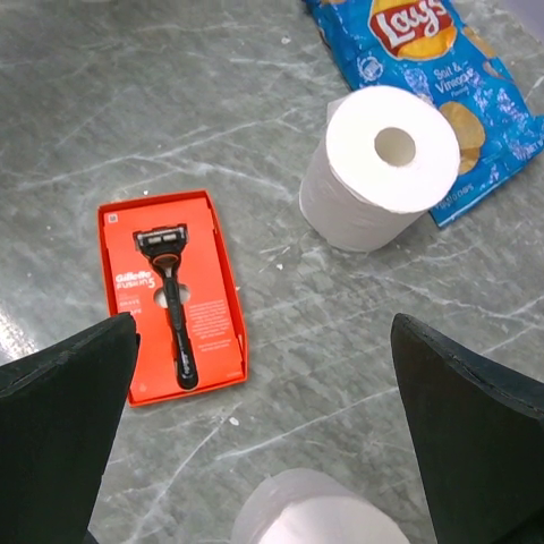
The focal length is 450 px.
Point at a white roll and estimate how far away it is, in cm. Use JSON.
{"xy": [387, 158], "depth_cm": 37.1}
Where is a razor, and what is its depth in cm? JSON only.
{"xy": [162, 244], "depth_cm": 38.7}
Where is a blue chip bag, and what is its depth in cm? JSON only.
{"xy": [414, 45], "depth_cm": 46.0}
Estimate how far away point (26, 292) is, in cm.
37.5
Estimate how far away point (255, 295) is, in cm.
40.5
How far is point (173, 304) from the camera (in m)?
0.374
